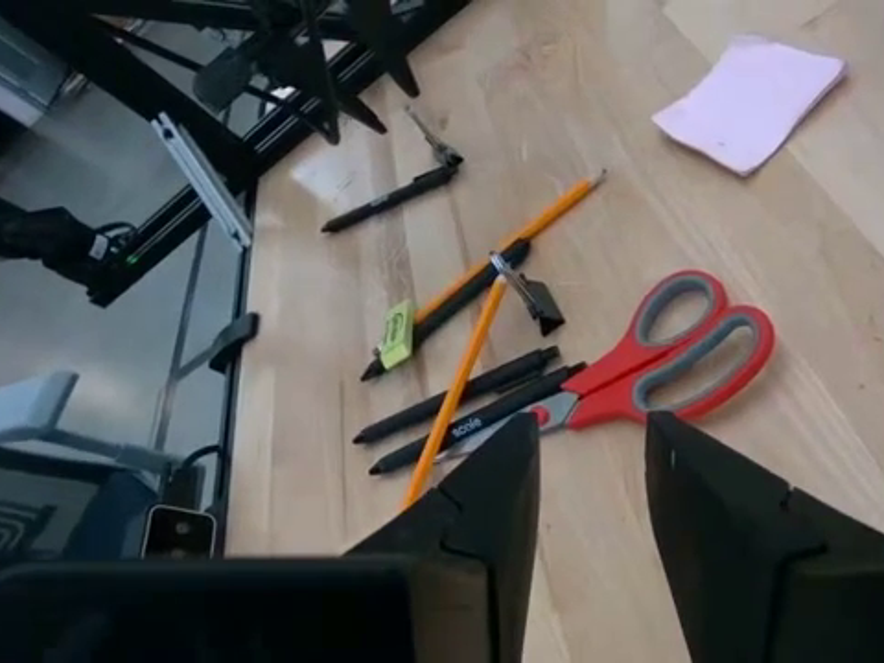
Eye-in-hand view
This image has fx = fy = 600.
**Which side of the scissors do I nudge, right or left, so it ends up closer to the middle of the image?**
right

**Right or left: which direction should I push the scissors to close its gap with the photo's centre line?**
left

